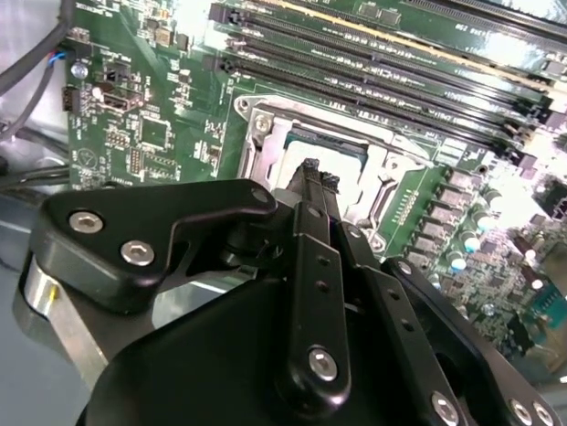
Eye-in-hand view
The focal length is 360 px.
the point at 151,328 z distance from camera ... 7.1cm
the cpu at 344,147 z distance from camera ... 18.4cm
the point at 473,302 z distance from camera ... 22.4cm
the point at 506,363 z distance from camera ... 9.1cm
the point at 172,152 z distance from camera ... 20.3cm
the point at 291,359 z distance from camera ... 6.1cm
